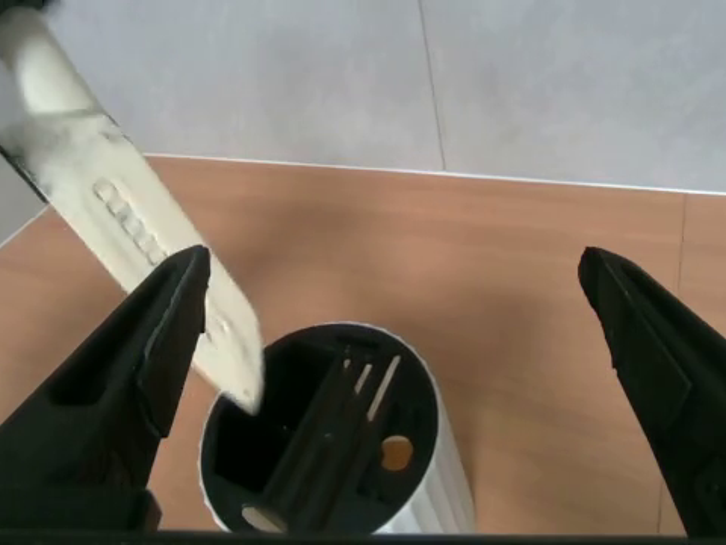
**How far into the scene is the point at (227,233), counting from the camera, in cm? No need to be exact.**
approximately 81 cm

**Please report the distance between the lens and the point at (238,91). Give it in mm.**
approximately 771 mm

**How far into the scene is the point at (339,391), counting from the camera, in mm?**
approximately 288 mm

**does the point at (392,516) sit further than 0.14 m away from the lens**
yes

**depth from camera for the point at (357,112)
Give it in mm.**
approximately 699 mm

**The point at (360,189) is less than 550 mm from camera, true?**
no

